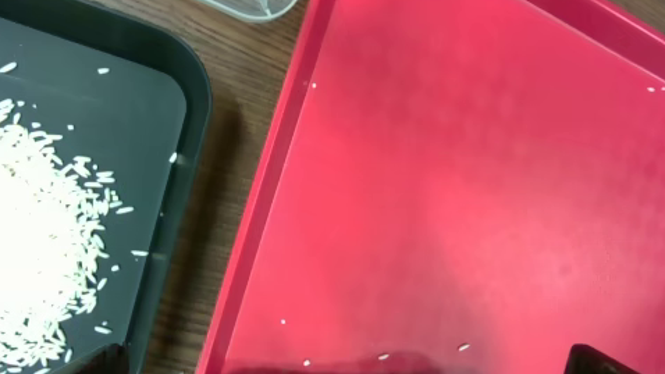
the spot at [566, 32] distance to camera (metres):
0.262
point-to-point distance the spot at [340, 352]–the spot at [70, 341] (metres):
0.129
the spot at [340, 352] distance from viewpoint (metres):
0.241
